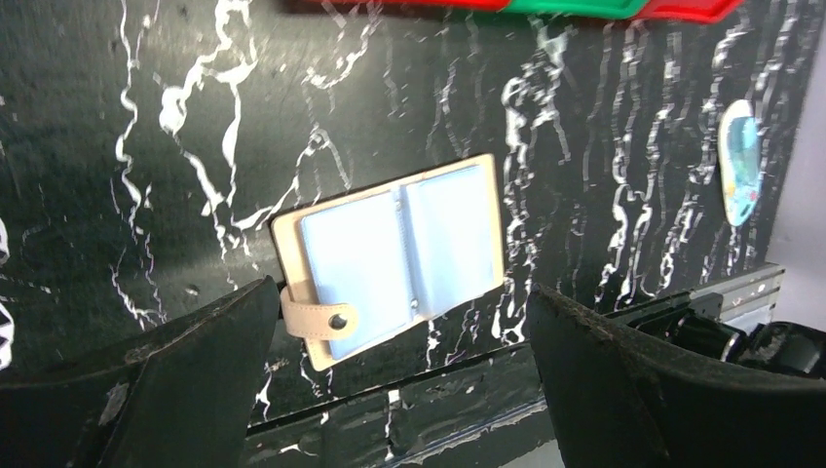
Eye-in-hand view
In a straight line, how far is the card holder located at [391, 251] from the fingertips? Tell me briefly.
Estimated at 0.12 metres.
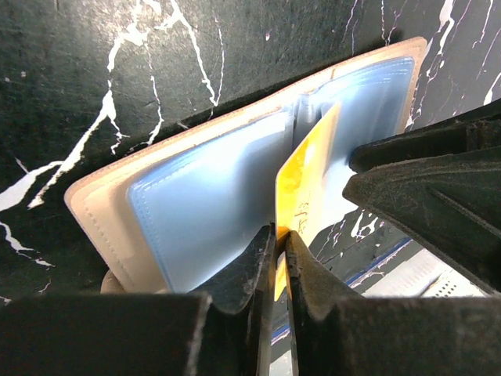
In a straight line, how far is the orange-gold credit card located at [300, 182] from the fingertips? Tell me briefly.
Estimated at 0.03 metres.
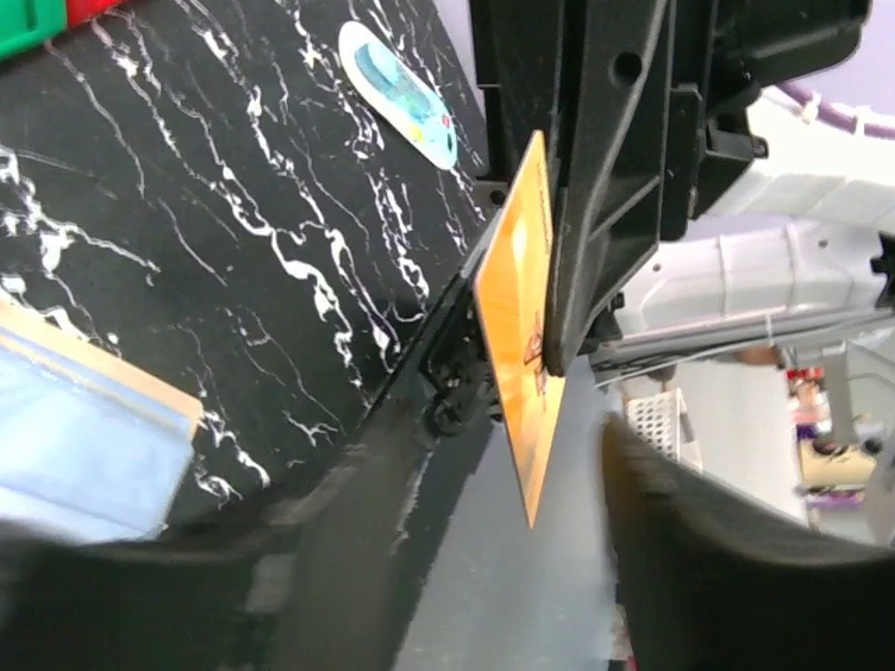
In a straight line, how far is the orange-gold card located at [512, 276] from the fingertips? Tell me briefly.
Estimated at 0.04 metres.
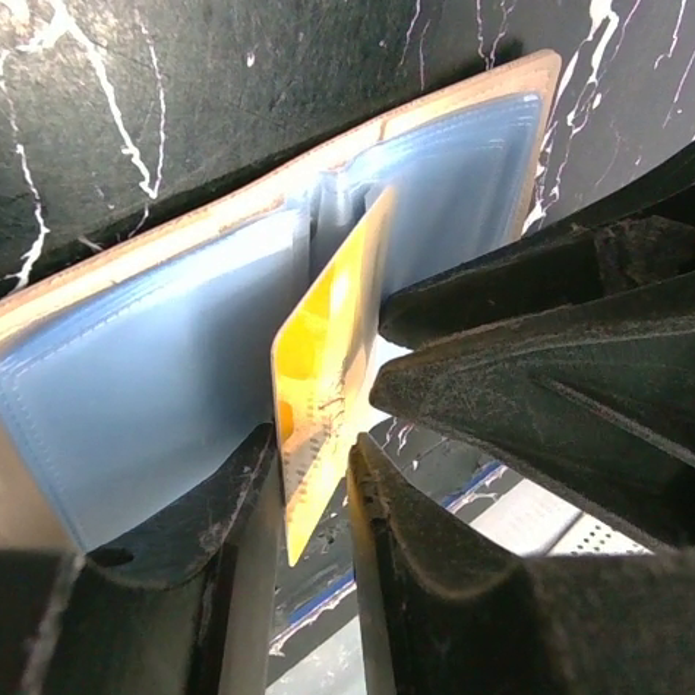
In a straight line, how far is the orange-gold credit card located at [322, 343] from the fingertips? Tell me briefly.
Estimated at 0.03 metres.
